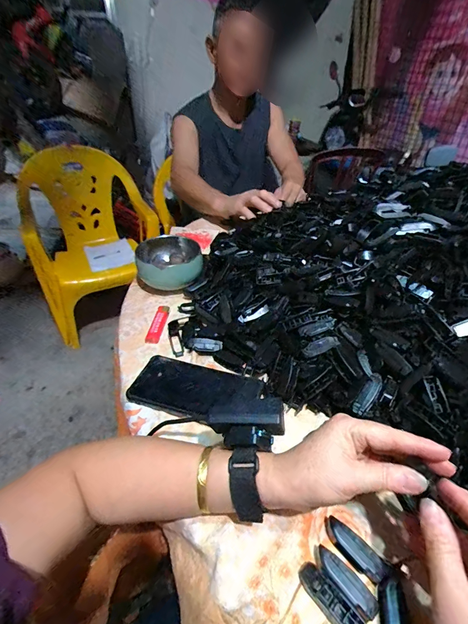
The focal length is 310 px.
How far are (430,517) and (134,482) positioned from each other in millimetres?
237

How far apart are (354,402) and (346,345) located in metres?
0.079

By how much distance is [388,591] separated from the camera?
0.254m

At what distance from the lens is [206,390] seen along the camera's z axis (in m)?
0.394

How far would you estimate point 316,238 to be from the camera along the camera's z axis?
1.648 ft

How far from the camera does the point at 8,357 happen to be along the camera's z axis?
1.469 meters

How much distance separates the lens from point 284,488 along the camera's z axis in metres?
0.245

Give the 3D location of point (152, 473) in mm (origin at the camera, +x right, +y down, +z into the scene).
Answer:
(-74, 145, 281)

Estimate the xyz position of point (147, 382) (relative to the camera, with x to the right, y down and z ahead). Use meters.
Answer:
(-0.113, 0.093, 0.409)

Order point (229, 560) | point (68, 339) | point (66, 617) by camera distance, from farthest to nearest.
point (68, 339) → point (66, 617) → point (229, 560)

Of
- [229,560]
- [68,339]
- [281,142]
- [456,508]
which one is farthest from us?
[68,339]

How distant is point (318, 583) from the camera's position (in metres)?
0.260

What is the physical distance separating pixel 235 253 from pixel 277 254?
8.1cm

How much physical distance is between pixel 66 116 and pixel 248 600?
2805 mm

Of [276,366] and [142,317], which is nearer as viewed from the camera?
[276,366]

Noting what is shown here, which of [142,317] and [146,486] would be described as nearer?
[146,486]

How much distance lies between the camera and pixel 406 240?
42.9 centimetres

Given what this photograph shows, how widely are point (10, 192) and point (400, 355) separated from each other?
1962 millimetres

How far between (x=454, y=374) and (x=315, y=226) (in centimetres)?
29.5

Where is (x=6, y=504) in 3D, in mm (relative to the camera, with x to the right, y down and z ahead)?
(-191, 161, 262)

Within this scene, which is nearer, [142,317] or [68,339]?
[142,317]

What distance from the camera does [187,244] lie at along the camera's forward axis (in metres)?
0.591

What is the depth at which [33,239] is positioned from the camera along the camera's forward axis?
3.636ft
